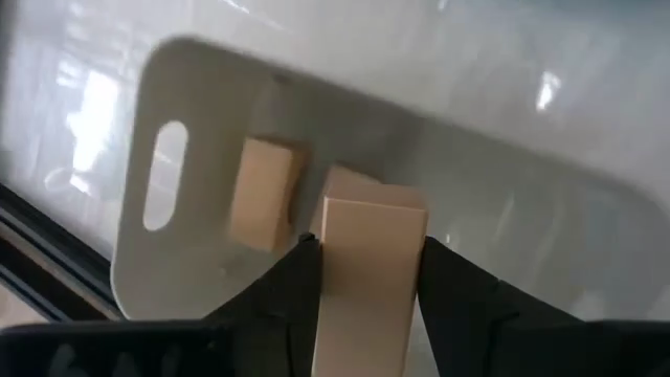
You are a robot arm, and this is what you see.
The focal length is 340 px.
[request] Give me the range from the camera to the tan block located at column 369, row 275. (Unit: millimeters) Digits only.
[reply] 99
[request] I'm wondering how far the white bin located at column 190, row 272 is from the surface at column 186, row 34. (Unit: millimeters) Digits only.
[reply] 152
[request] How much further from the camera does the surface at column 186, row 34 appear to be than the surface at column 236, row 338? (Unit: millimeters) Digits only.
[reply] 181
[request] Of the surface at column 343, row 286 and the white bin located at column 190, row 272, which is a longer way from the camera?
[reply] white bin located at column 190, row 272
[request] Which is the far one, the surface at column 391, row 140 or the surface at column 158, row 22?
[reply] surface at column 158, row 22
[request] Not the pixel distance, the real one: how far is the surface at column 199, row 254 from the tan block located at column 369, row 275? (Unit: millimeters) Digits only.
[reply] 132
